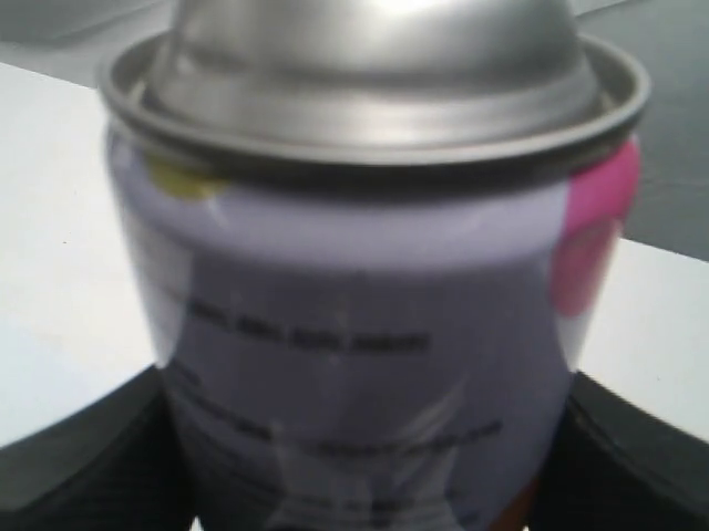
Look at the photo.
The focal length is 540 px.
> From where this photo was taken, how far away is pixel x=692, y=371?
Roughly 0.345 m.
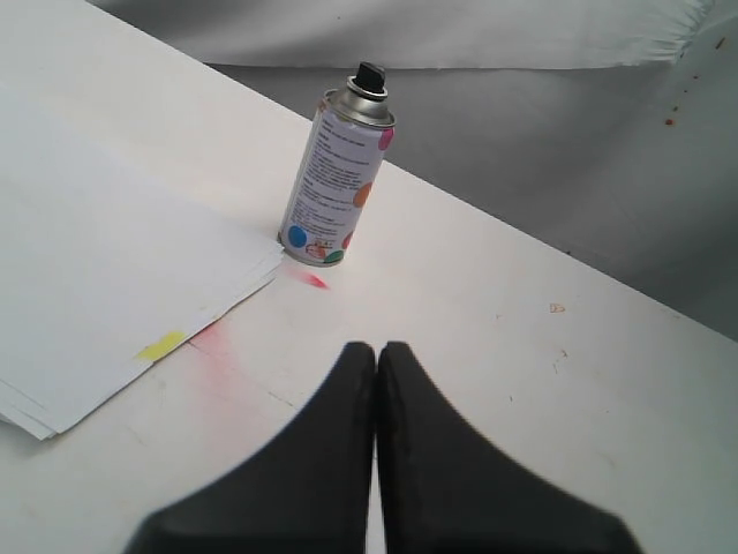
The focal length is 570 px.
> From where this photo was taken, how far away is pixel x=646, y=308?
Roughly 0.625 m.
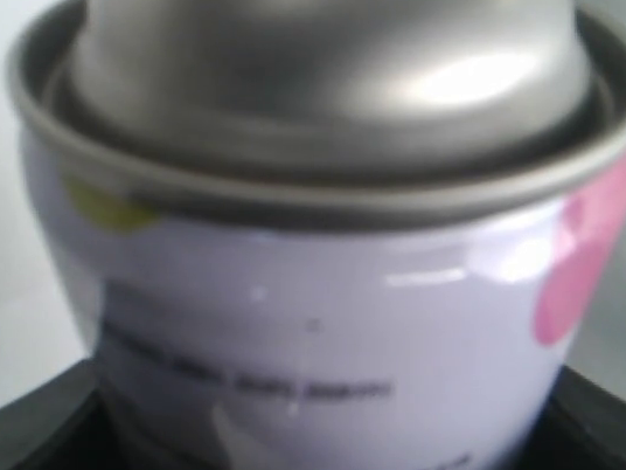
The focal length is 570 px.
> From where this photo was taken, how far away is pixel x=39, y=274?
Roughly 0.208 m.
